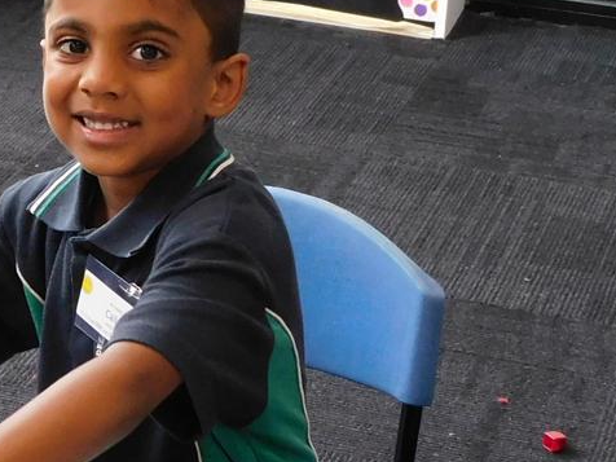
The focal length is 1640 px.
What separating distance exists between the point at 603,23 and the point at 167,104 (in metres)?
2.56

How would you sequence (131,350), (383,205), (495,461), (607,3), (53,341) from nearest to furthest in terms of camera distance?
1. (131,350)
2. (53,341)
3. (495,461)
4. (383,205)
5. (607,3)

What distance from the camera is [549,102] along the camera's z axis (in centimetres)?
319

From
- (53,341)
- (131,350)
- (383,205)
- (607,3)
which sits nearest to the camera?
(131,350)

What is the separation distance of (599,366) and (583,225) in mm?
457

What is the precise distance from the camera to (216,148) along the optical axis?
121 centimetres

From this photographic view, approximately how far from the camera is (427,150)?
2978mm

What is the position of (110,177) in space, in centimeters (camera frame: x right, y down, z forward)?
(-15, -4, 122)

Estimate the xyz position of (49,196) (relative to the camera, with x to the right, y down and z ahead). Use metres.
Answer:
(-0.19, -0.03, 1.24)

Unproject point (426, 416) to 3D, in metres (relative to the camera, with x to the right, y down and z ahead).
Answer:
(0.16, 0.25, 2.17)

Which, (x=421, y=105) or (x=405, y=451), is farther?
(x=421, y=105)

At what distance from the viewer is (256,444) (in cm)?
116

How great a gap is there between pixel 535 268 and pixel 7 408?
2.87 ft

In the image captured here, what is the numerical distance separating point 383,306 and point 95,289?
0.86 feet

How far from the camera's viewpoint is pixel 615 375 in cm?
229

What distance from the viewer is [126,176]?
121cm

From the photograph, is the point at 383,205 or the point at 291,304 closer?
the point at 291,304

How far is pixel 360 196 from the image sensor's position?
2.80 metres

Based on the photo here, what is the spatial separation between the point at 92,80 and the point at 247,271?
0.18 m

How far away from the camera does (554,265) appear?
2588 millimetres

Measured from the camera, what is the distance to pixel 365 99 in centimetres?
320

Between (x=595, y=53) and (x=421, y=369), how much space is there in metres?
2.23

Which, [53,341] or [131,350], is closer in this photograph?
[131,350]
